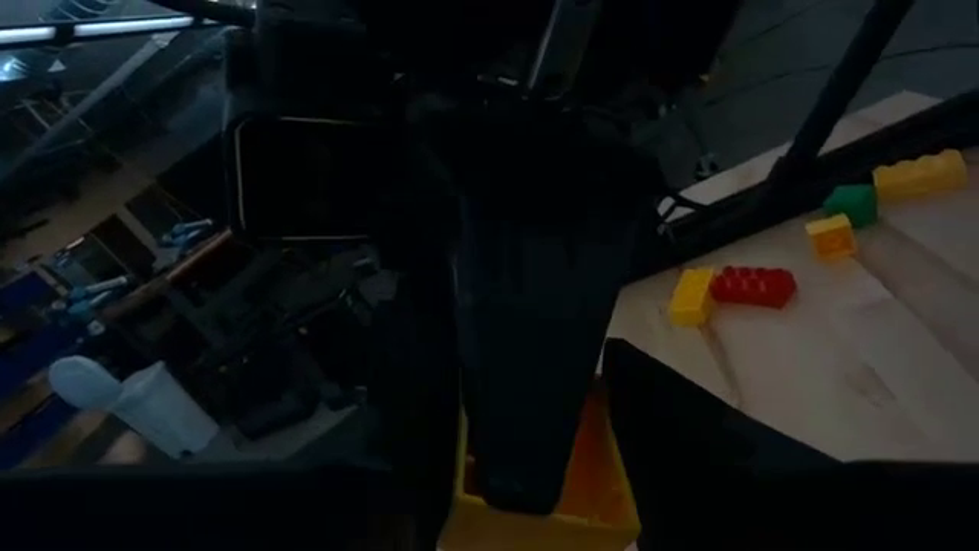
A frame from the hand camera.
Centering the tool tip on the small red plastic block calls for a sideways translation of 22 cm to the right.
